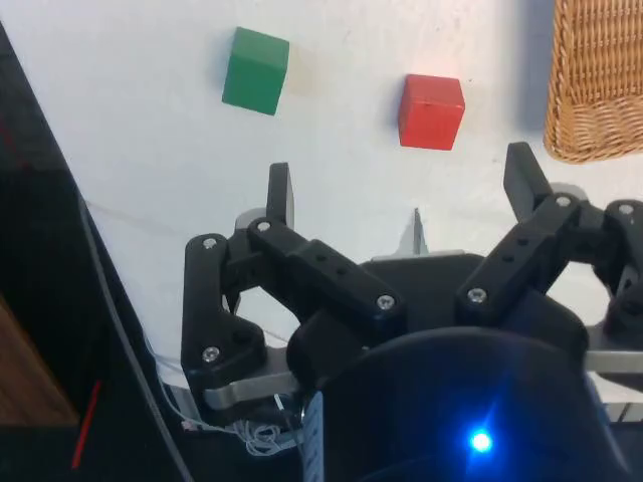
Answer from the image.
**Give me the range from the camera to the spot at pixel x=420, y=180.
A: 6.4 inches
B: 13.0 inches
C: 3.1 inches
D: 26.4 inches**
D: 26.4 inches

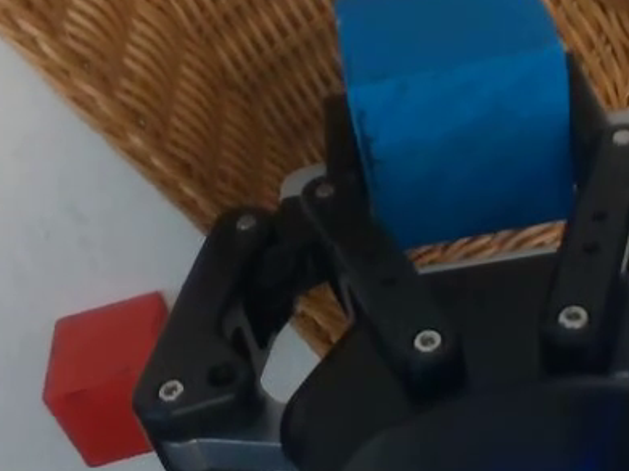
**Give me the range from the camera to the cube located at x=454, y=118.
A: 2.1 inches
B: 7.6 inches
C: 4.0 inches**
B: 7.6 inches

